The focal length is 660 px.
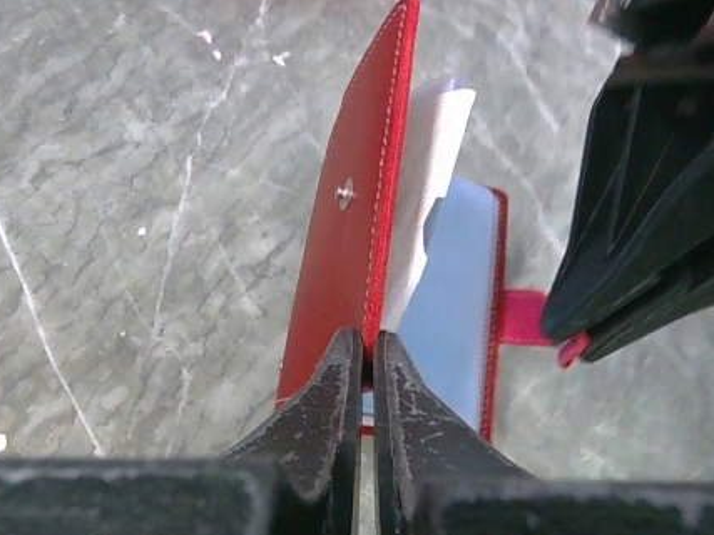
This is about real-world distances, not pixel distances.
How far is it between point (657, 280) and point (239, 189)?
7.38 inches

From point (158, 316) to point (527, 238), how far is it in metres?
0.171

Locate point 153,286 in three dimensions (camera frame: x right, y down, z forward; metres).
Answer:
(-0.081, 0.008, 0.263)

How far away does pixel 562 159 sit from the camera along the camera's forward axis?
0.346m

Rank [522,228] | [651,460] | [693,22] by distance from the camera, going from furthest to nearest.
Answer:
[522,228], [651,460], [693,22]

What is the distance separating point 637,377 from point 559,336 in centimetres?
10.7

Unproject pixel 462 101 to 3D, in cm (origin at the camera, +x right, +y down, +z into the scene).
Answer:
(2.9, -4.5, 17.8)

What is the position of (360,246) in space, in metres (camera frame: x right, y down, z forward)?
(0.001, -0.005, 0.152)

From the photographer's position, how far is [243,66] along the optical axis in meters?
0.343

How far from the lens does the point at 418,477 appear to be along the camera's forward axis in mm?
73

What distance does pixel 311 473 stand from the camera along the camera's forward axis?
0.243ft

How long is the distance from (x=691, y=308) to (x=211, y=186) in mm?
204

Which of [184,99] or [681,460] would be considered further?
[184,99]

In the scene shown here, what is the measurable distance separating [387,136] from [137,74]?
21.6cm

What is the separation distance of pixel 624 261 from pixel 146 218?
0.196 metres

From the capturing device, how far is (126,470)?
3.6 centimetres

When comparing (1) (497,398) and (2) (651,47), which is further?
(1) (497,398)

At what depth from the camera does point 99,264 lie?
0.264 metres

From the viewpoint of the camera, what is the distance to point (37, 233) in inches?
10.55

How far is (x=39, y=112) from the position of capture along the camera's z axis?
302mm

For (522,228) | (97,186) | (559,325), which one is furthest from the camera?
(522,228)

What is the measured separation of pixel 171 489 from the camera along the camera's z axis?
34mm

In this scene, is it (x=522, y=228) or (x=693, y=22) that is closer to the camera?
(x=693, y=22)
